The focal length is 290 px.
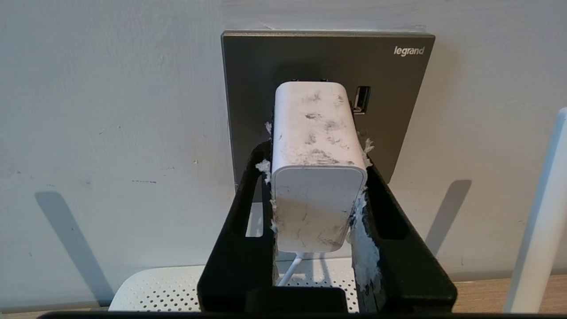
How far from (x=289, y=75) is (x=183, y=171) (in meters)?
0.076

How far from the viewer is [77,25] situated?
0.108 metres

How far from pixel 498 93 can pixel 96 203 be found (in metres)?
0.214

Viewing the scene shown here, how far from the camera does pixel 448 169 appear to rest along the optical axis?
15.9cm

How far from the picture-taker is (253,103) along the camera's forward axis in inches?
4.73

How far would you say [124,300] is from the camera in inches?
7.00

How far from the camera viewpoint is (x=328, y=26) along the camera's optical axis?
0.370ft

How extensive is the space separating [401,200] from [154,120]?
0.141 m

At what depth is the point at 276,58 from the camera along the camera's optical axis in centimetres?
11.0

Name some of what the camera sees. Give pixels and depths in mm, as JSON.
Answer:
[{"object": "legrand wall socket", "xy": [248, 80], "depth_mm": 114}, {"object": "adapter", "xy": [317, 166], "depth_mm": 86}, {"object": "router", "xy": [155, 290], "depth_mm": 182}]

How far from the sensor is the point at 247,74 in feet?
0.370

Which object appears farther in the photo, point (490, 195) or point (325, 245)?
point (490, 195)

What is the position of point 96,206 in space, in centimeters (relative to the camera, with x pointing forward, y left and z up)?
(16.0, 10.5, -2.4)

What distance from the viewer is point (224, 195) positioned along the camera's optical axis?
0.528 ft

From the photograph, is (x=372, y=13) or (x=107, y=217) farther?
(x=107, y=217)

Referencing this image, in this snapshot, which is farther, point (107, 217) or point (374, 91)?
point (107, 217)

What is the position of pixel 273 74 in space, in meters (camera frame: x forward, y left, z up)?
(0.114, 0.004, 0.035)

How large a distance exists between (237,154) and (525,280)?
13.2 centimetres
